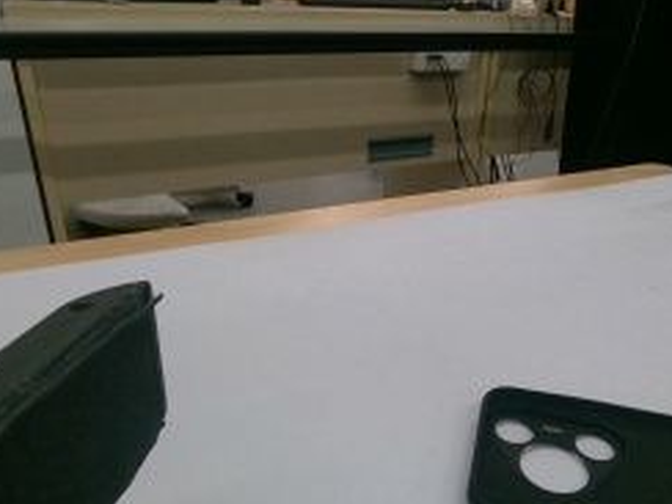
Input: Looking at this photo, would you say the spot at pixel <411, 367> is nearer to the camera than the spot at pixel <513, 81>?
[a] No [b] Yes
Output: [b] Yes
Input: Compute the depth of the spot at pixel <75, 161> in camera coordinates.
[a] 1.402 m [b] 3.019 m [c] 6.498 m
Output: [a] 1.402 m
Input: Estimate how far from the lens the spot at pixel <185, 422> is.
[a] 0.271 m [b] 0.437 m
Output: [a] 0.271 m
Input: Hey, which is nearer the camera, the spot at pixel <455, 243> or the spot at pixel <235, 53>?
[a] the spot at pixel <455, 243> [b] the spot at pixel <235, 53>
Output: [a] the spot at pixel <455, 243>
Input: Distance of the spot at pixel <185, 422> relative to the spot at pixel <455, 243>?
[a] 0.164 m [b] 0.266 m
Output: [b] 0.266 m
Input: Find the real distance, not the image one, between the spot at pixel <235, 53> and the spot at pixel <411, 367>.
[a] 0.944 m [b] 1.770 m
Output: [a] 0.944 m
